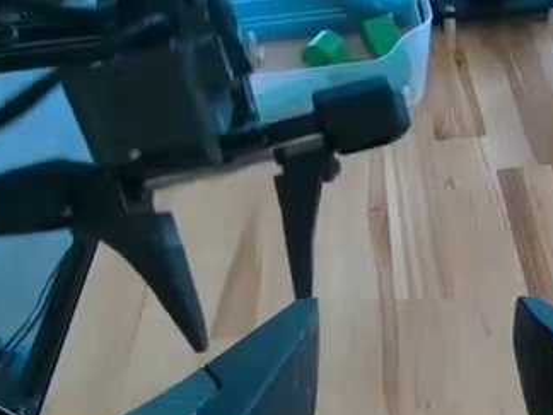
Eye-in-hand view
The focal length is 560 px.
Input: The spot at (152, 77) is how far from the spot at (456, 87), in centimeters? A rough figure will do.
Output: Roughly 36 cm.
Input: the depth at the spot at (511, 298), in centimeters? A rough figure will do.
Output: 34 cm or so.
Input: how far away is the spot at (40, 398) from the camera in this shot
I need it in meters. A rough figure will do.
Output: About 0.37 m.
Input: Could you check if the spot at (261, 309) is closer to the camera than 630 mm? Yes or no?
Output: Yes.
